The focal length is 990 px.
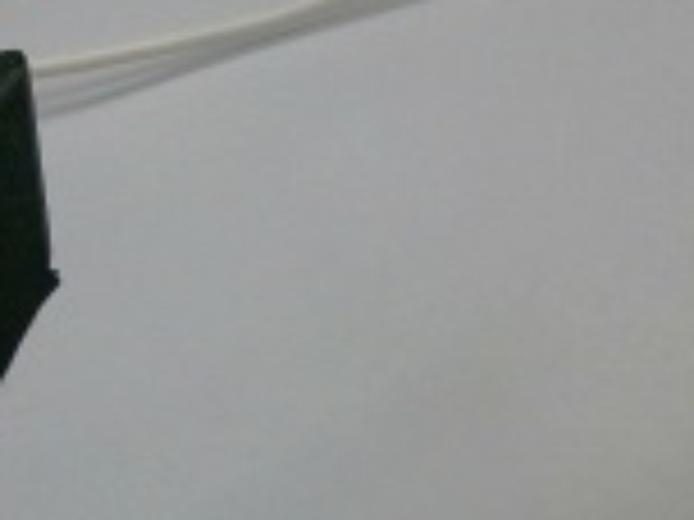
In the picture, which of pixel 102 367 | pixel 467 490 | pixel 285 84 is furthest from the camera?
pixel 285 84

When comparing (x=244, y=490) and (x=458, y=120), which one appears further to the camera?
(x=458, y=120)

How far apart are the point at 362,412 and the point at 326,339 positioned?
1.03 inches

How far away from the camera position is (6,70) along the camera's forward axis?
97mm

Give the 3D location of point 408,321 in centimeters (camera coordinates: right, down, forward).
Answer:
(1.6, 1.5, 26.0)

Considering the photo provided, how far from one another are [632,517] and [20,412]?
15.3 cm

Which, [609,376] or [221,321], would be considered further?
[221,321]

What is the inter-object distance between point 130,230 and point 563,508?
15.8 centimetres

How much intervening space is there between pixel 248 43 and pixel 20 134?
0.287 m

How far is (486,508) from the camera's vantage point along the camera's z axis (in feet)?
0.717

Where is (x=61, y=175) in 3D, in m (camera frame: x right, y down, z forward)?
(-0.097, -0.029, 0.336)

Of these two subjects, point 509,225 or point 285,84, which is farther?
point 285,84

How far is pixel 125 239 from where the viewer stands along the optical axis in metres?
0.304

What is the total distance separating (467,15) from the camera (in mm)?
362

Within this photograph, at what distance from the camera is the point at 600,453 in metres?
0.223

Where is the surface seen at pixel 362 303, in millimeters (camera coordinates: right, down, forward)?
(4, 11, 267)

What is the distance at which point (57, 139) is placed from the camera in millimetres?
352

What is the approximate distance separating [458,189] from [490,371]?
0.069 metres

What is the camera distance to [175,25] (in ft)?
1.303

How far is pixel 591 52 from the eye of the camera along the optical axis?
33.1 centimetres

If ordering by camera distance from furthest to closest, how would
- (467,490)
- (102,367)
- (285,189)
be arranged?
(285,189)
(102,367)
(467,490)

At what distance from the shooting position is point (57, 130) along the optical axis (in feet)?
1.170

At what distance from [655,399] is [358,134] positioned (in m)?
0.135
